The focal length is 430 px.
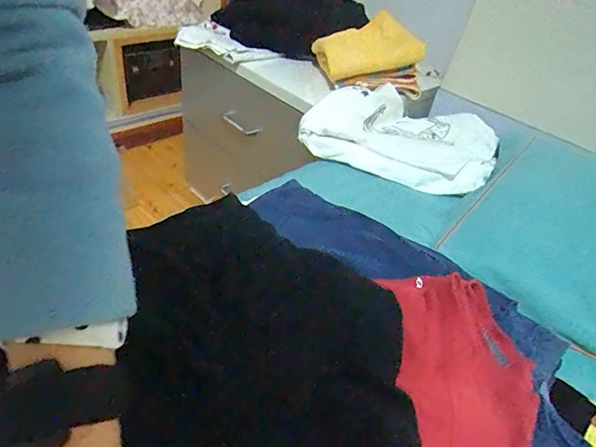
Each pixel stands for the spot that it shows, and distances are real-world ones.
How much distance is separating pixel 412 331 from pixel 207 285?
6.54 inches

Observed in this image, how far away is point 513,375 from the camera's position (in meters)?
0.316

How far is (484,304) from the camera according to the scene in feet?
1.162

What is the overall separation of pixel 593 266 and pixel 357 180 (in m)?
0.337

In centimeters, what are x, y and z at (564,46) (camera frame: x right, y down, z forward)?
(29.1, -19.3, 47.0)

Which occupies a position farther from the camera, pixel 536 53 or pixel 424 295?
pixel 536 53

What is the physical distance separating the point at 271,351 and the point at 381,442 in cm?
9.0

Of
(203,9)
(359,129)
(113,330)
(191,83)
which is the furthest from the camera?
(203,9)

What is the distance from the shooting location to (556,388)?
37.9 cm

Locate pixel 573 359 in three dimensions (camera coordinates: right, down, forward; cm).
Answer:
(26.7, 13.1, 41.7)

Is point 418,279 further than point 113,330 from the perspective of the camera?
Yes

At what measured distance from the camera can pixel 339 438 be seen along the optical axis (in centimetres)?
25.9

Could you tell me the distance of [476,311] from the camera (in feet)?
1.147

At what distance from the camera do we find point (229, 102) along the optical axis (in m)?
1.001

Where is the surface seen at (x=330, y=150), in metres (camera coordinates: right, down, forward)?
(0.052, -0.118, 0.699)

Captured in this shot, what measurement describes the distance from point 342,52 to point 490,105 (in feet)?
1.056

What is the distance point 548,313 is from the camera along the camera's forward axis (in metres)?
0.437

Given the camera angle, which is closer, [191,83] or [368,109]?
[368,109]

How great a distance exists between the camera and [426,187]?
2.163 ft

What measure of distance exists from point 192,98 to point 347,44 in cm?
44.0

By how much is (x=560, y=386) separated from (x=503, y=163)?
42.5 cm

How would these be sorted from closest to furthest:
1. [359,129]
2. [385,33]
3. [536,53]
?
1. [536,53]
2. [359,129]
3. [385,33]

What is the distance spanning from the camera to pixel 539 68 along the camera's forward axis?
1.976 feet
